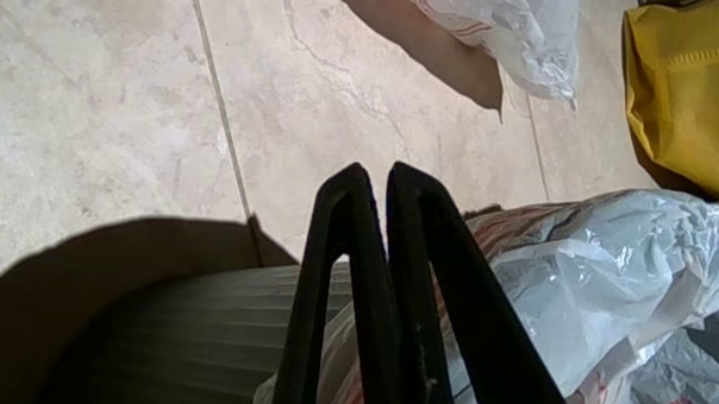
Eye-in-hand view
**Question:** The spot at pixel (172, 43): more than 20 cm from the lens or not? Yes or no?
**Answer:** yes

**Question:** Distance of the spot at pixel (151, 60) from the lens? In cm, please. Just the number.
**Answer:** 40.7

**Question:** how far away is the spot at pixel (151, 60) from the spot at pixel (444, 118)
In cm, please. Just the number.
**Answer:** 23.6

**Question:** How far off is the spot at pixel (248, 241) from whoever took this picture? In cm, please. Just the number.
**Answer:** 45.1

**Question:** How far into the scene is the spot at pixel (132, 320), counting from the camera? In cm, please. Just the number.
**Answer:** 35.4

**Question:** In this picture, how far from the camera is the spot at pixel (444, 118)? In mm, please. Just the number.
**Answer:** 567

